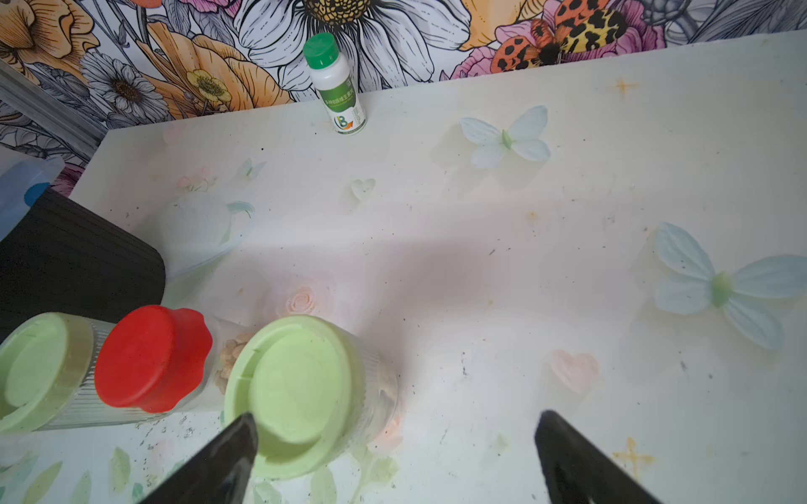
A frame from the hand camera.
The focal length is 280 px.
Input: Tell me which way, left or right, the TCP should go for the red lid. Tell me briefly.
Output: Hmm, left.
Input: How far off is the green-lidded jar seen at x=329, y=67 from the hand's fingertips? Tell me briefly.
Output: approx 36.6 centimeters
Input: Depth of the red lid from the viewer? Answer in a sentence.
Output: It's about 18.9 centimeters away.
